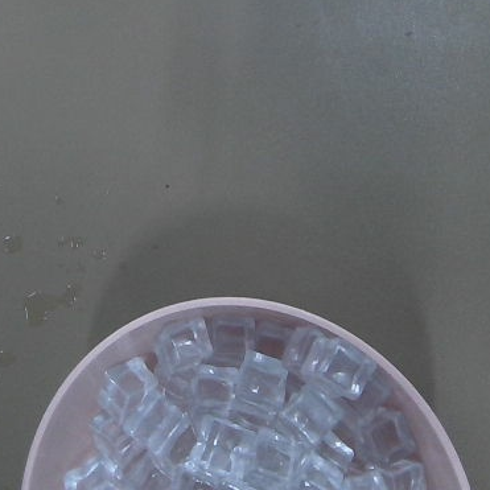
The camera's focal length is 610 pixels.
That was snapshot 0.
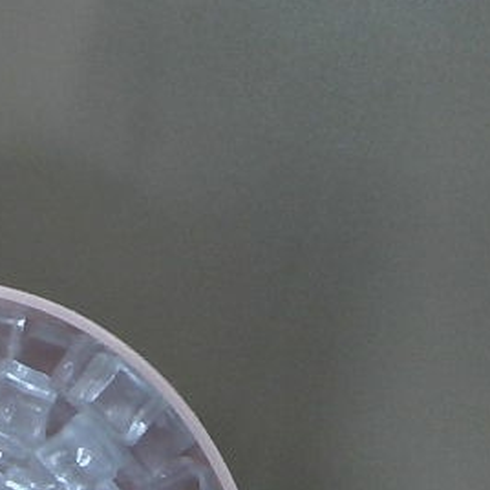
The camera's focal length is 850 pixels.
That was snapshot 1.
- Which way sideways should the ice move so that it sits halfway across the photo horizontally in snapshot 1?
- right
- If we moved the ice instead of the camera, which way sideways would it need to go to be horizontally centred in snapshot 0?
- left
